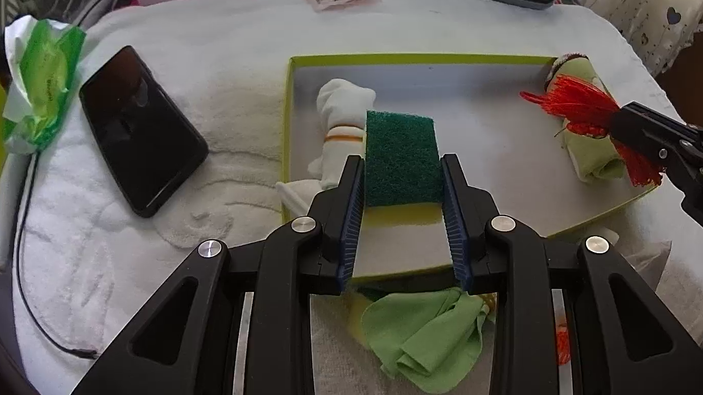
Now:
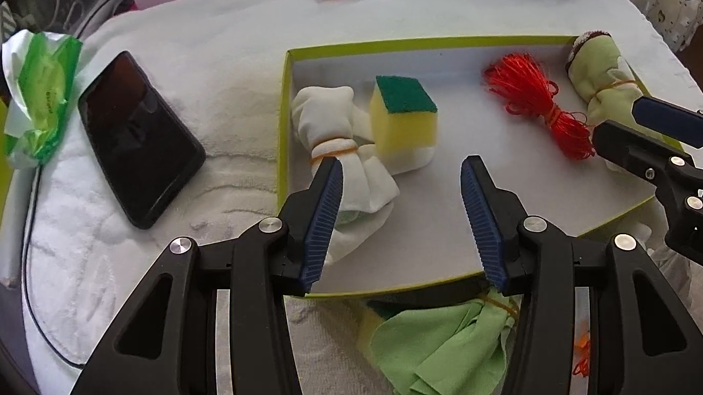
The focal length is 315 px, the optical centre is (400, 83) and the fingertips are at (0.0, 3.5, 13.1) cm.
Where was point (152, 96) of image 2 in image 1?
[151, 90]
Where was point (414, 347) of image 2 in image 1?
[400, 326]
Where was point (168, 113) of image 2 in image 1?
[172, 108]
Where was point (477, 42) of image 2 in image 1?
[463, 59]
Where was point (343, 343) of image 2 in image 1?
[334, 327]
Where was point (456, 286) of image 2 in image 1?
[436, 274]
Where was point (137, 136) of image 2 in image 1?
[128, 128]
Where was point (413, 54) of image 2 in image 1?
[406, 67]
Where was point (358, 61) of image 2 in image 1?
[356, 71]
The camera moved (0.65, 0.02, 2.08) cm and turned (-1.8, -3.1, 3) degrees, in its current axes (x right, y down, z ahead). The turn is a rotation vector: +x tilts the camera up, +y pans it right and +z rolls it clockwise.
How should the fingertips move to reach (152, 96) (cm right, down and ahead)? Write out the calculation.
Same point in image 1: (151, 90)
Lens distortion: too large to triangulate
Depth by eye ≈ 18.1 cm
Right of the camera ≈ -18.4 cm
Down from the camera ≈ 1.0 cm
From the fingertips = (right, down, depth) − fingertips = (-18.4, 1.0, 18.1) − (0.0, 3.5, 13.1) = (-18.4, -2.5, 5.0) cm
Is that point where the fingertips would close? no
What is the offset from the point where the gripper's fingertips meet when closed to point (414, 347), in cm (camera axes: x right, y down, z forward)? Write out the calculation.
Same point in image 1: (400, 326)
Lens distortion: too large to triangulate
Depth by eye ≈ 9.2 cm
Right of the camera ≈ 0.6 cm
Down from the camera ≈ 10.5 cm
From the fingertips = (right, down, depth) − fingertips = (0.6, 10.5, 9.2) − (0.0, 3.5, 13.1) = (0.6, 7.0, -3.9) cm
Is that point where the fingertips would close? no
